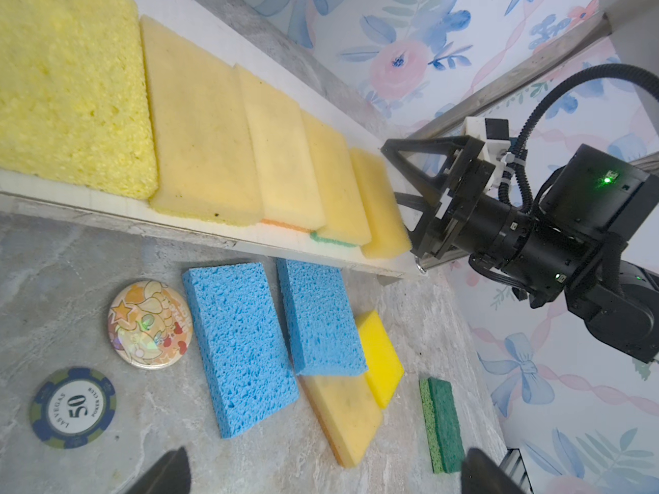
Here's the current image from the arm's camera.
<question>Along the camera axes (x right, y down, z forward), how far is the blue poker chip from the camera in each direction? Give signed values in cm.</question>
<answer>(-14.0, 7.0, 19.1)</answer>
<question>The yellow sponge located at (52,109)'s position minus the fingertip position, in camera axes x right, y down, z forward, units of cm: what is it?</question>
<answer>(-12.3, -12.0, 6.2)</answer>
